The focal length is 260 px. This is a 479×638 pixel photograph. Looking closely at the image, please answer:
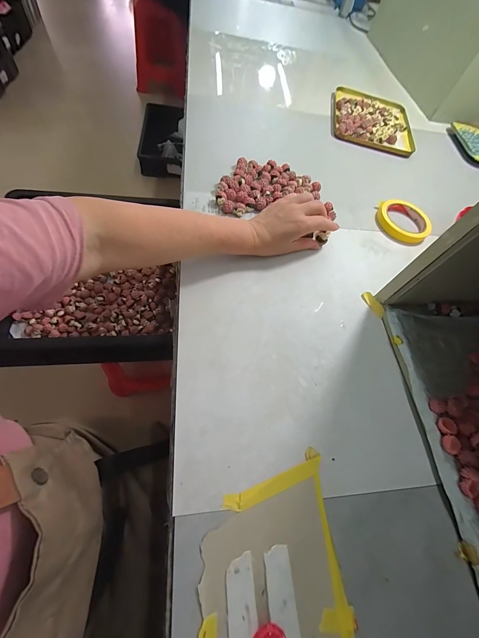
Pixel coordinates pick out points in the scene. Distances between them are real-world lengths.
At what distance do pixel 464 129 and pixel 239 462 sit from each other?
994 mm

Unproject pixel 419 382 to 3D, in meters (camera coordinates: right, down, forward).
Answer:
(0.230, 0.081, 0.337)

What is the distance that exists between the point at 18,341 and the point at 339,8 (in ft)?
5.209

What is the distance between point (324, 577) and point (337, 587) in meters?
0.013

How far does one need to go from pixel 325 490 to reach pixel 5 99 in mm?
2858

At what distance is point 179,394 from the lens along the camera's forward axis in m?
0.298

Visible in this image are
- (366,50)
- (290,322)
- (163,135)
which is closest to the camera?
(290,322)

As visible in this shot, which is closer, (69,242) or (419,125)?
(69,242)

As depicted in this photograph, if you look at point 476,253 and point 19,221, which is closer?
point 19,221

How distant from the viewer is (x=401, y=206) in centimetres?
51.8

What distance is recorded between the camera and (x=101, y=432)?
390 mm

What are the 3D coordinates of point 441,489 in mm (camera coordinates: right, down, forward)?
(224, 190, 292)

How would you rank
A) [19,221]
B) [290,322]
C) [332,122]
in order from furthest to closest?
1. [332,122]
2. [290,322]
3. [19,221]

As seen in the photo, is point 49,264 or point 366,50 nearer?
point 49,264

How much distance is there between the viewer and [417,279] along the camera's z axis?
1.134 feet

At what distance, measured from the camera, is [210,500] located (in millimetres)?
257

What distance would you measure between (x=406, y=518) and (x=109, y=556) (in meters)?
0.327

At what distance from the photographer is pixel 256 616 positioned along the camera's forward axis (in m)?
0.219

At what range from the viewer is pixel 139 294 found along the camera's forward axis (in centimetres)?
63.9

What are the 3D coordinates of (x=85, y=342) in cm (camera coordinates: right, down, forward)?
(-28.5, 4.4, 48.8)

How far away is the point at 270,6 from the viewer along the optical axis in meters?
1.005

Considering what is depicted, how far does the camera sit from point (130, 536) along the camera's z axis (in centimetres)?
31.5

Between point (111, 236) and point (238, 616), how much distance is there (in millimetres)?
353
